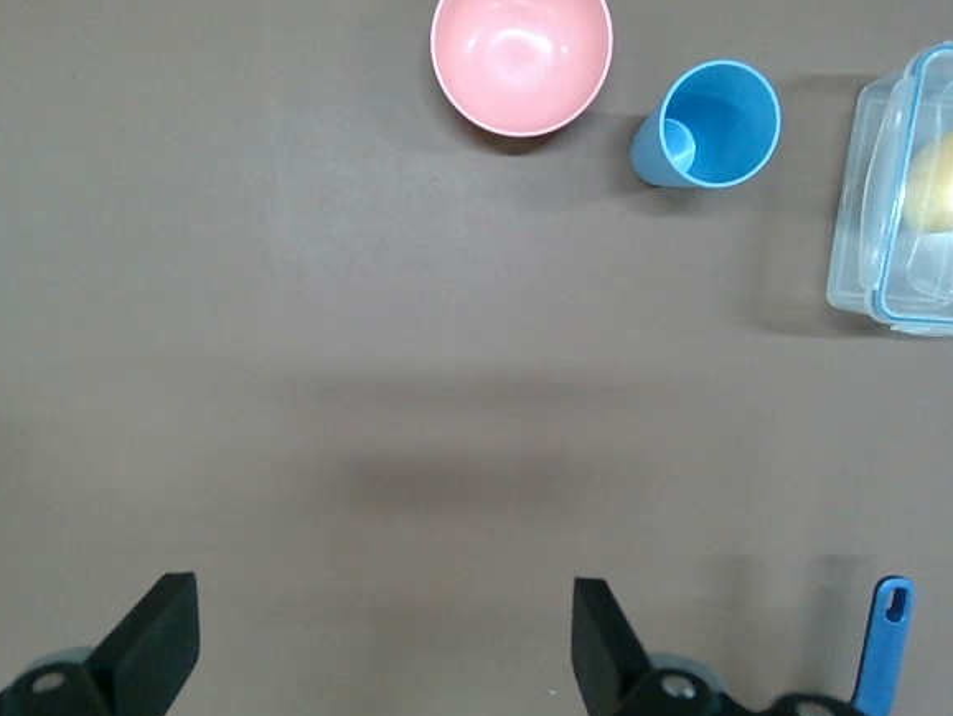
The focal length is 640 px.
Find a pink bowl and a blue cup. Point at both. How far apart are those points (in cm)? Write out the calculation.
Pink bowl: pixel (521, 27), depth ≈ 50.0 cm
Blue cup: pixel (713, 132), depth ≈ 49.8 cm
Gap across the image ≈ 17.2 cm
Depth gap = 50.0 - 49.8 = 0.2 cm
Distance = √(gap across the image² + depth gap²) = √(17.2² + 0.2²) = 17.2 cm
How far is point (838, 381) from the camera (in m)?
0.559
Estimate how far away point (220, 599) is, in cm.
58.2
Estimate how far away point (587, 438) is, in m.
0.564
